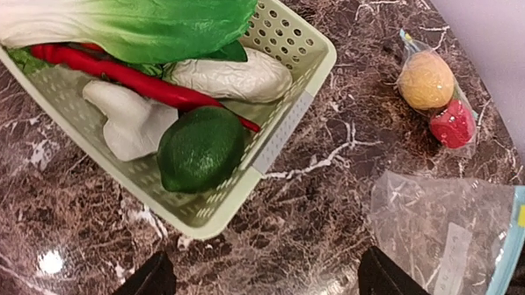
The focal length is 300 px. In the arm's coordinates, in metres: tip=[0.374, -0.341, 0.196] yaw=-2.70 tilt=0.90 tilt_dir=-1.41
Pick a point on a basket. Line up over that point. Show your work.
Basket: pixel (279, 32)
Where the gripper would land: (201, 246)
Offset right in the picture ≈ 0.059 m
Offset up in the picture ≈ 0.202 m
Picture right, in the arm's axes = (cos(yaw), sin(yaw)) = (cos(-2.70), sin(-2.70)) = (-0.904, -0.427)
Picture up, in the arm's axes = (-sin(yaw), cos(yaw)) = (0.427, -0.904)
Move = offset right × picture right + offset up × picture up = 0.059 × (-0.904, -0.427) + 0.202 × (0.427, -0.904) = (0.033, -0.208) m
New position = tip + move = (0.374, -0.341) + (0.033, -0.208) = (0.407, -0.549) m
Distance to move = √(0.033² + (-0.208)²) = 0.211 m
Lined up before the move (within 0.02 m)? 0.211 ≥ 0.02, so no
